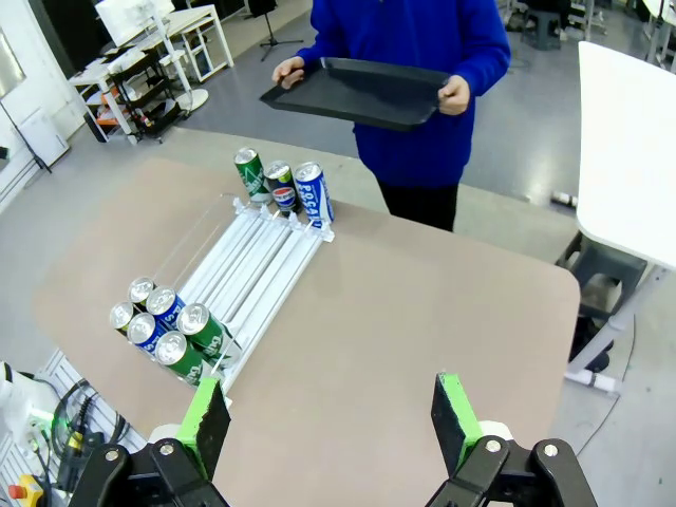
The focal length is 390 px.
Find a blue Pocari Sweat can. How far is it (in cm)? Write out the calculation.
Position in the image: (311, 182)
Endpoints: (301, 198), (328, 191)
Apparent size = √((328 − 301)² + (198 − 191)²) = 28 px
Physical size ≈ 5.1 cm
Depth = focal length × physical size / apparent size = 390 × 5.1 / 28 = 71.0 cm
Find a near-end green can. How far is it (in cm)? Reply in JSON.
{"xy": [176, 354], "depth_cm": 48.8}
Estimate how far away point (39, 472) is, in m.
0.654
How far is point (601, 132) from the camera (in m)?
0.833
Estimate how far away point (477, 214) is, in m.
1.874
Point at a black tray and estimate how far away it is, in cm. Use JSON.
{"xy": [383, 95], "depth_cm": 70.7}
